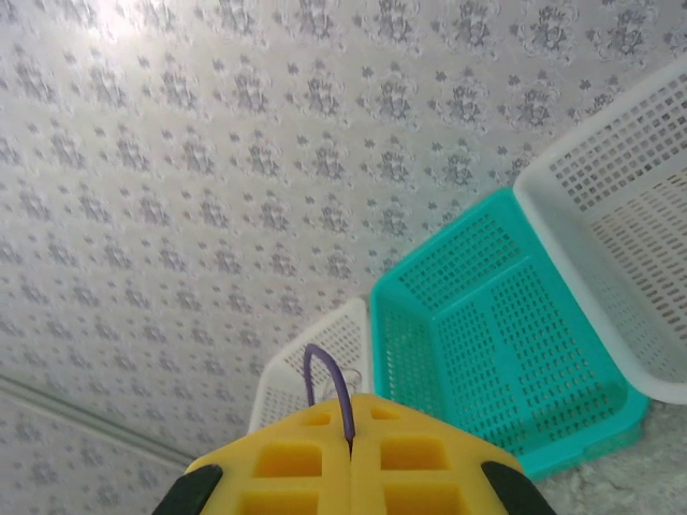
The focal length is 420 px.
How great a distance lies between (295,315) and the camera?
72.4cm

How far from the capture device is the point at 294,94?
1.661 feet

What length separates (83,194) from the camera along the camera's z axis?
1.936 feet

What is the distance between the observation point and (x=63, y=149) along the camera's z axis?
21.68 inches

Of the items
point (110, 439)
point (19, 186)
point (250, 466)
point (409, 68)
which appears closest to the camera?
point (250, 466)

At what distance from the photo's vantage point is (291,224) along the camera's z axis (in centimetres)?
61.5

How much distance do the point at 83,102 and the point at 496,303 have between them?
1.969ft

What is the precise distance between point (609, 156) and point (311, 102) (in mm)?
372

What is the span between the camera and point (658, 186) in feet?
1.646

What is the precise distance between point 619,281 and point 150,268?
65.0 cm

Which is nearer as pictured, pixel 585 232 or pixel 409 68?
pixel 409 68

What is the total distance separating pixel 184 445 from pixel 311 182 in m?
0.759

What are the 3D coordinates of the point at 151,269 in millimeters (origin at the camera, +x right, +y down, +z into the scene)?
(-309, 19, 668)

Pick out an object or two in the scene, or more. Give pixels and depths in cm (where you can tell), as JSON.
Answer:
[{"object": "purplish-blue cable", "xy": [342, 392]}, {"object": "teal basket", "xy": [505, 322], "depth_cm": 56.0}]

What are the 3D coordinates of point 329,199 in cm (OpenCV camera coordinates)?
(-2.2, -8.3, 58.9)

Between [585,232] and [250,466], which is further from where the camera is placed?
[585,232]

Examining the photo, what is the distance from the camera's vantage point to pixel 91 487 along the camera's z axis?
0.834 metres

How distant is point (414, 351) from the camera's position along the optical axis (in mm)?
597
